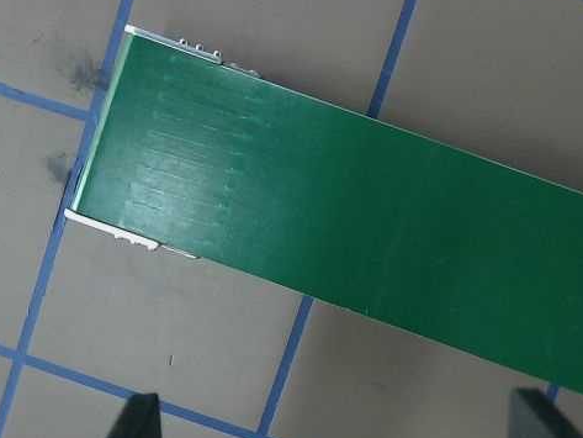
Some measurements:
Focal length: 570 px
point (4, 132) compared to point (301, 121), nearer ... Point (301, 121)
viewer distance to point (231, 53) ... 51.0 cm
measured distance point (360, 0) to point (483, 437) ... 41.6 cm
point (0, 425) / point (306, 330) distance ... 30.9 cm
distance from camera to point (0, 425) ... 55.4 cm
